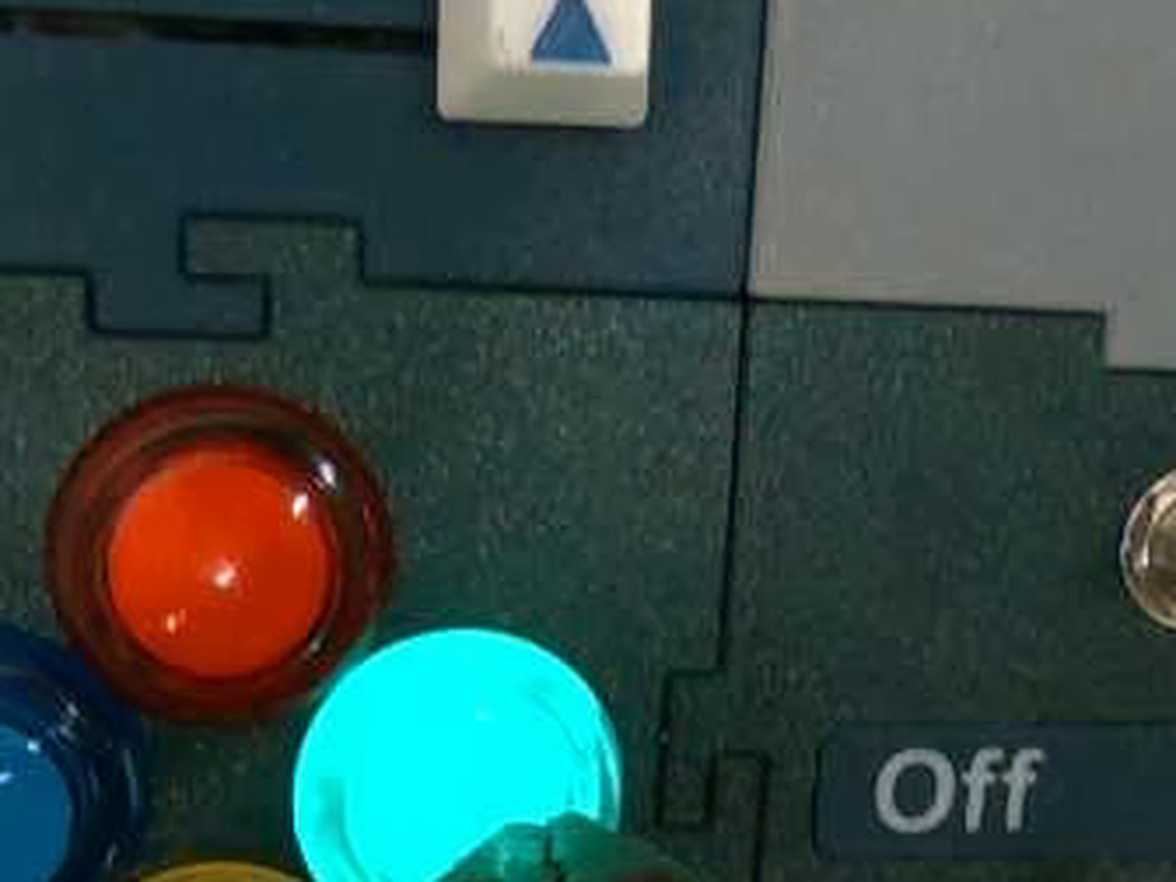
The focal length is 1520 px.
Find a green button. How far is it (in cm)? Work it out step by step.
Position in the image: (449, 768)
Edges: (296, 822), (594, 692)
Apparent size = √((594 − 296)² + (822 − 692)²) = 325 px
Physical size ≈ 3.2 cm
Distance = focal length × physical size / apparent size = 1520 × 3.2 / 325 = 15.0 cm
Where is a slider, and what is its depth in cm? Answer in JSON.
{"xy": [544, 36], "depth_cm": 12.5}
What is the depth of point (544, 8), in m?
0.125
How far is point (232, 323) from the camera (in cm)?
14.1
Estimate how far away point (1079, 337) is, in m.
0.150
